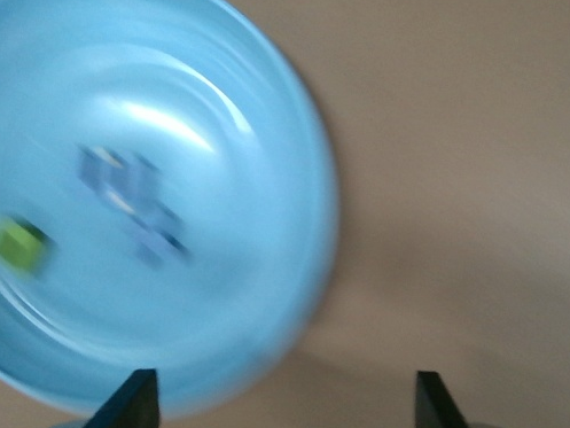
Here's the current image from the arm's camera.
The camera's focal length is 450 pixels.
left or right to line up w/ the blue plate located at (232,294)? Answer in JSON.
Answer: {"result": "left"}
If the end effector travels 2.4 centimeters straight along where it's pointed, does it stop short of the blue letter located at (133,202)? Answer in JSON.
Answer: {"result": true}
What left-right and up-down translation of the end effector aligns it with the green letter located at (18,241), leaving depth alone? I need it in cm. Answer in JSON. Count right and up as positive.
Answer: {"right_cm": -13.4, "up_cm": 5.1}
Which way is the blue letter located at (133,202) from the fingertips, left or right, and how far? I need it in cm. Answer in JSON. Count right as positive.
Answer: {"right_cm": -7.6}
What is the remaining forward travel for the fingers to reach the blue plate? I need it in cm. Answer in JSON.
Answer: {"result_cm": 5.0}
Does the TCP fall short of the green letter located at (18,241) after 10 centimeters along its heading? Answer in JSON.
Answer: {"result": false}
